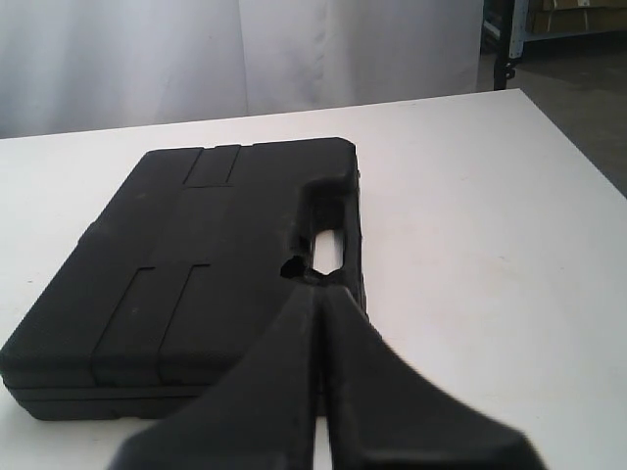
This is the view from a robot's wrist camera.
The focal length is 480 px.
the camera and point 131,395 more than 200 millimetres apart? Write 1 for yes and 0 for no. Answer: 1
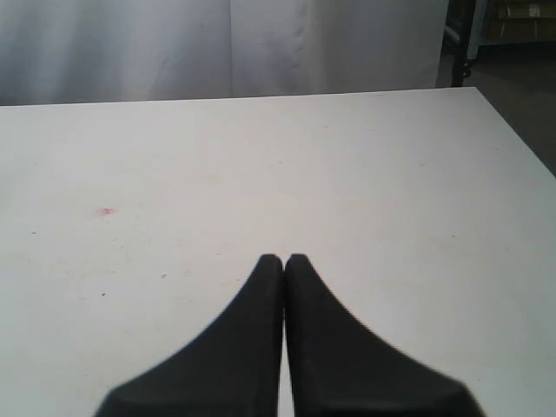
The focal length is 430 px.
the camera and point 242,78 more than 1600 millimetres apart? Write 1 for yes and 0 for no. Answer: 0
